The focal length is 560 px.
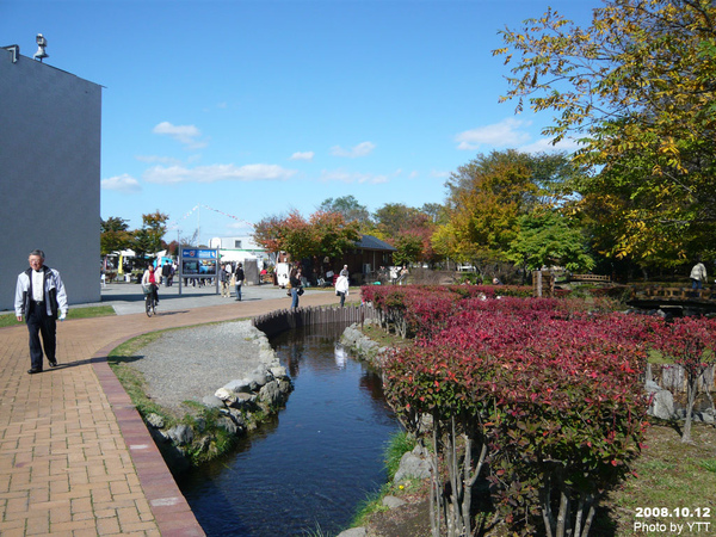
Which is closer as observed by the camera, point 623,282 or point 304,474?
point 304,474

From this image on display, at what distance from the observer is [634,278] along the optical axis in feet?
118

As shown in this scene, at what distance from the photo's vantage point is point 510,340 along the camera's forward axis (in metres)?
5.59

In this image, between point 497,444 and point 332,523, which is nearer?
point 497,444

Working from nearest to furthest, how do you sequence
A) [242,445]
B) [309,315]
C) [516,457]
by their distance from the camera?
[516,457] → [242,445] → [309,315]

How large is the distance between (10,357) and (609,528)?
9.65m

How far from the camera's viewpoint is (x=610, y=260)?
37781 millimetres

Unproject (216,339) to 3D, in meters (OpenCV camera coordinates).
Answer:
(-3.37, 1.69, 13.30)

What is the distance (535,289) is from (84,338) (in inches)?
603

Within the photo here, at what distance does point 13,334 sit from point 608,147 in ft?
41.9

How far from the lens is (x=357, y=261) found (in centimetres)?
4125

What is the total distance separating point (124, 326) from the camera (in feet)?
48.3

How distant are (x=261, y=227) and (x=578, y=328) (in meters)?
39.1

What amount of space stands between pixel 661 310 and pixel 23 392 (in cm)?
1489

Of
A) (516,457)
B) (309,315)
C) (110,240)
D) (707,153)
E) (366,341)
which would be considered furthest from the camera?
(110,240)

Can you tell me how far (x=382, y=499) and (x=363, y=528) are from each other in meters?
0.76

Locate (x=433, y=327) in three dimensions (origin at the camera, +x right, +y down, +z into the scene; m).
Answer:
(1.45, 1.13, 10.71)

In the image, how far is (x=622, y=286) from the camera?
21781mm

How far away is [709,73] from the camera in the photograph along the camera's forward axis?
26.7 ft

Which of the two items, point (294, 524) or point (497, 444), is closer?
point (497, 444)

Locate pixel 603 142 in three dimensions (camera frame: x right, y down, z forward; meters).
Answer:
(4.09, -2.10, 9.33)

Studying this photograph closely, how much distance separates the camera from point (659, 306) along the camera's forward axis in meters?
15.1

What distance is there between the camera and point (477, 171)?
2341 inches
